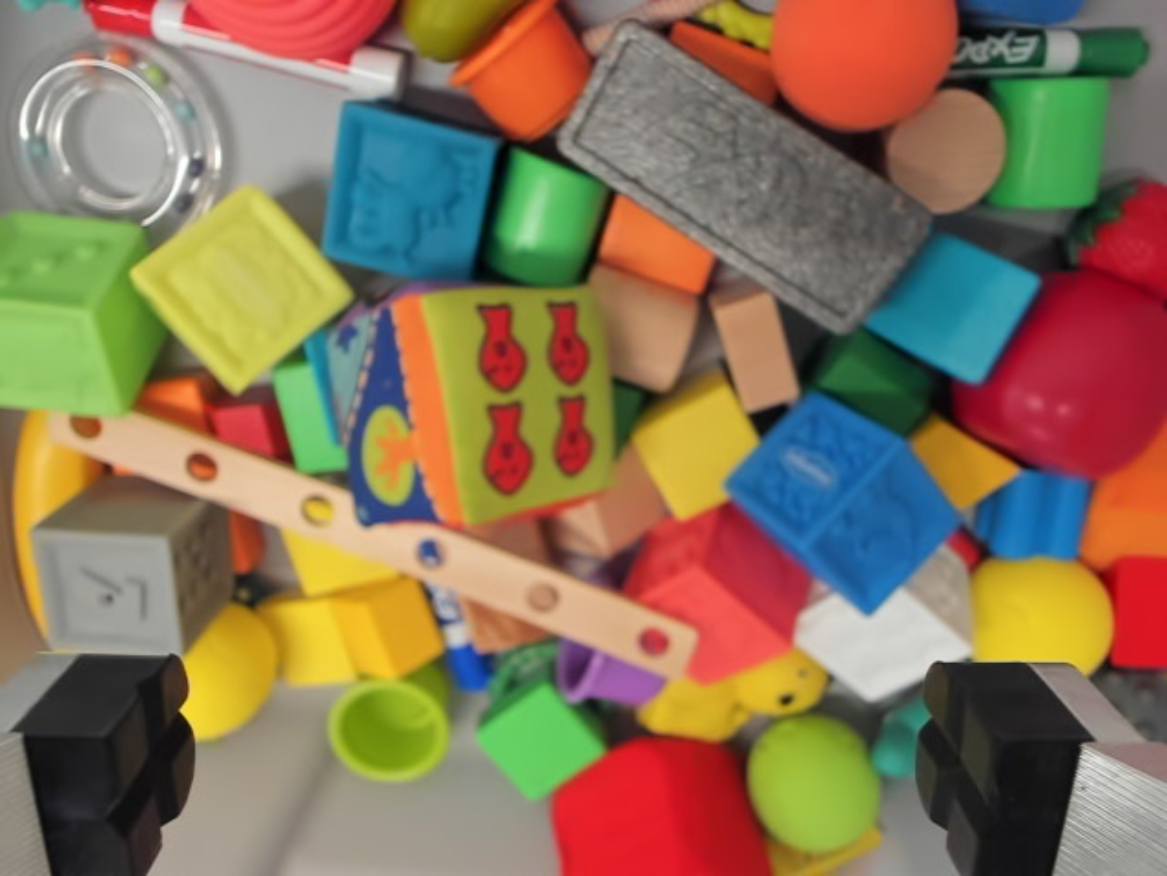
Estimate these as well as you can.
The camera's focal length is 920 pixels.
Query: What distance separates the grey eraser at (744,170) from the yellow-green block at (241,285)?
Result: 186 mm.
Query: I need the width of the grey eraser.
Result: 50 mm.
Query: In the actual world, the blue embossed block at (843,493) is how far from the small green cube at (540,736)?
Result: 195 mm.
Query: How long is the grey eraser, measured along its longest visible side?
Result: 127 mm.
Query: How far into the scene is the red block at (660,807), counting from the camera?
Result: 411 mm.
